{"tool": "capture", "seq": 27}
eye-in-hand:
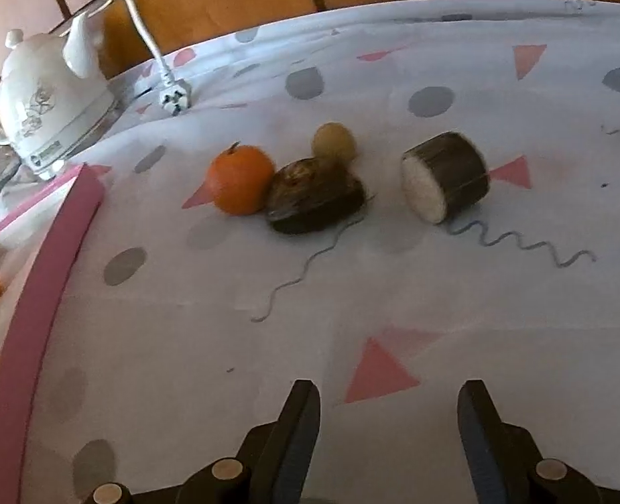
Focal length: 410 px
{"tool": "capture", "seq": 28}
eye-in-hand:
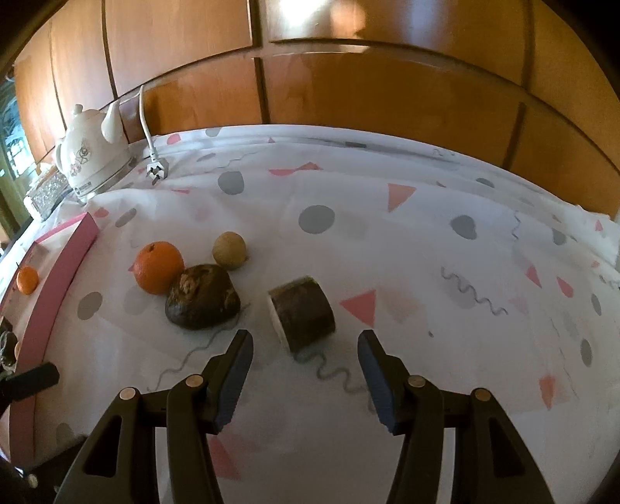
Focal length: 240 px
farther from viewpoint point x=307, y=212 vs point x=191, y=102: Point x=191, y=102
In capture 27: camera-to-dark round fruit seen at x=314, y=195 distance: 18 cm
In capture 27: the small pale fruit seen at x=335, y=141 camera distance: 22 cm
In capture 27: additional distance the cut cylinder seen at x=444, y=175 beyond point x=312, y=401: 5 cm
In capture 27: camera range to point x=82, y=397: 17 cm
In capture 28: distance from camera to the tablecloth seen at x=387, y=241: 18 cm
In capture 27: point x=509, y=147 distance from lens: 20 cm
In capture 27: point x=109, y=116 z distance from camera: 46 cm
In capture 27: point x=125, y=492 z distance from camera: 7 cm
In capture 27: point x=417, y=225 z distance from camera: 18 cm
